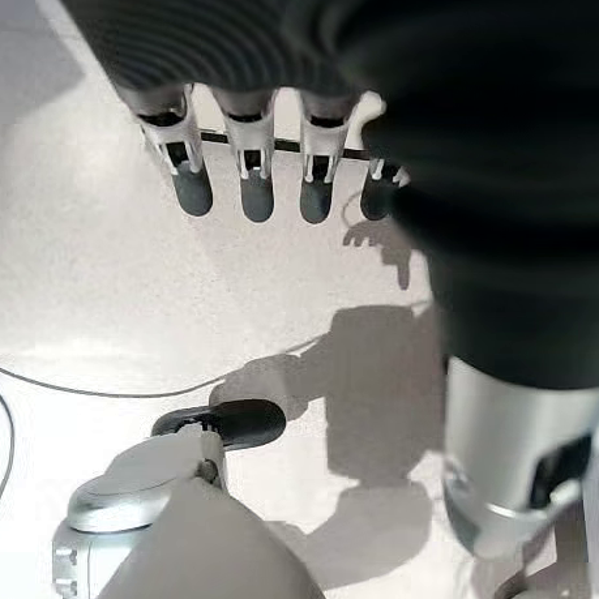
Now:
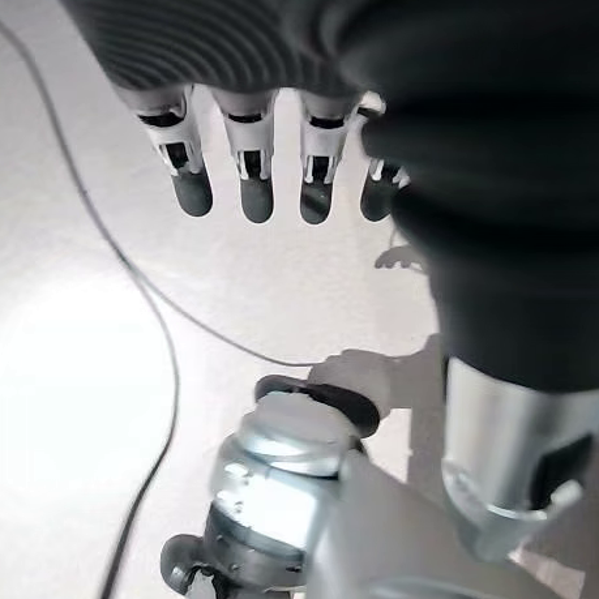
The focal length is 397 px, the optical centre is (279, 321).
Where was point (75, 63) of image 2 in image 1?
out of view
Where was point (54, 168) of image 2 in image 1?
out of view
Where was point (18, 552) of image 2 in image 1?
out of view
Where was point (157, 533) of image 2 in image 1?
out of view
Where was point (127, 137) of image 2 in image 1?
out of view
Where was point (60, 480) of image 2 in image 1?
out of view
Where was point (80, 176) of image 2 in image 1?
out of view
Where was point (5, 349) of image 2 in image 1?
out of view
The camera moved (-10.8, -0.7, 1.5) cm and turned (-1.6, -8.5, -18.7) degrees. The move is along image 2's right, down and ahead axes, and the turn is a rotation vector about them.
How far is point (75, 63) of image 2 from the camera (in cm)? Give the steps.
Same point in image 1: out of view, so can't triangulate
Depth ≈ 65.3 cm
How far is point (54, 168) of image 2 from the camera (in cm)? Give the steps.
Same point in image 1: out of view, so can't triangulate
Depth ≈ 63.2 cm
